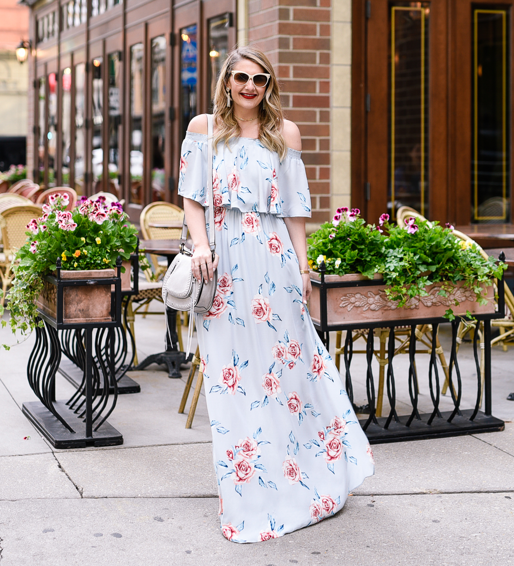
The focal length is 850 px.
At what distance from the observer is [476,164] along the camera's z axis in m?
8.68

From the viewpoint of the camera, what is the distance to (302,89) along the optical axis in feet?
25.8

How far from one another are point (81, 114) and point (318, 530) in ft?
41.5

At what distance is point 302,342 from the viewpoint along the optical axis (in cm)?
357

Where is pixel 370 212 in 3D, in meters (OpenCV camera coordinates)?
(1.11, -0.69, 8.32)

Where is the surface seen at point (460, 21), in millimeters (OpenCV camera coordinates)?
(2010, -2582, 8383)

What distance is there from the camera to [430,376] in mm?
4723

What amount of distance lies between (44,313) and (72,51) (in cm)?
1169

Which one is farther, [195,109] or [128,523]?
[195,109]

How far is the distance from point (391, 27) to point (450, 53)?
659mm

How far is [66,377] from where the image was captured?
589 centimetres

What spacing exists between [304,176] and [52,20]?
48.8 feet

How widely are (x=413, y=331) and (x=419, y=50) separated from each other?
458 centimetres

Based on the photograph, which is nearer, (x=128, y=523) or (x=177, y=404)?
(x=128, y=523)

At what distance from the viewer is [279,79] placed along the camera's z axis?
778 centimetres

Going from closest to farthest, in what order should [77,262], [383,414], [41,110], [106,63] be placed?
[77,262], [383,414], [106,63], [41,110]

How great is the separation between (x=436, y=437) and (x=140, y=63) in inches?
345

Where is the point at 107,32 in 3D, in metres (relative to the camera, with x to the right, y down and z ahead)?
(-2.32, -3.89, 13.19)

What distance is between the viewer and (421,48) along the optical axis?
8352 millimetres

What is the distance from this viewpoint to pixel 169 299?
3.43 meters

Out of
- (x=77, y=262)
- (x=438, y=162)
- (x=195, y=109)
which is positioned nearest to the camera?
(x=77, y=262)

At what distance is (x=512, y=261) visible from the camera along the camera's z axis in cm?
520

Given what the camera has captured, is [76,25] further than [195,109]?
Yes
